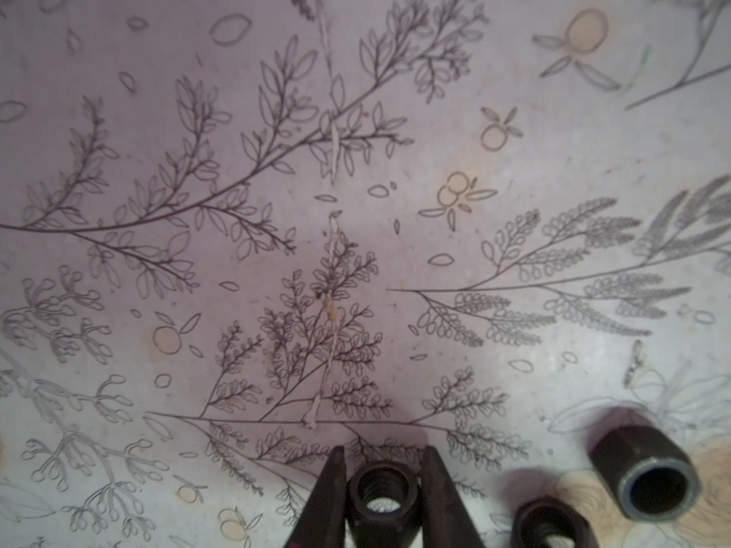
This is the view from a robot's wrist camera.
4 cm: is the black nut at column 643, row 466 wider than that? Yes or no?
no

